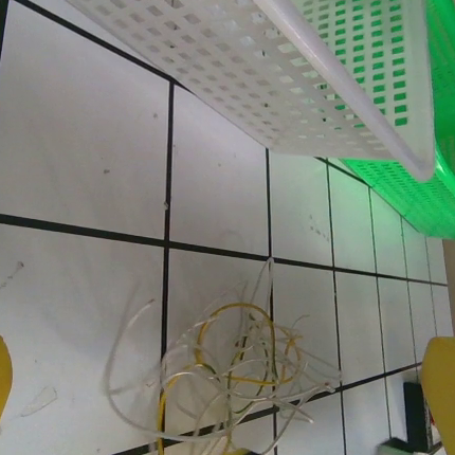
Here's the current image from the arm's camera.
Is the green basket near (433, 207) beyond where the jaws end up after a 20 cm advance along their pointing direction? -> yes
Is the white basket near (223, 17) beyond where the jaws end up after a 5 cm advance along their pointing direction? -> yes
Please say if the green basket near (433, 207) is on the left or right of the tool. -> I'd say right.
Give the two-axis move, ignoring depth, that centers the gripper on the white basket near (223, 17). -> 0.4 cm to the right and 6.5 cm up in the gripper frame.
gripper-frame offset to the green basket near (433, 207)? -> The hand-frame displacement from the fingertips to the green basket near (433, 207) is 24.0 cm to the right, 13.1 cm down and 33.5 cm forward.
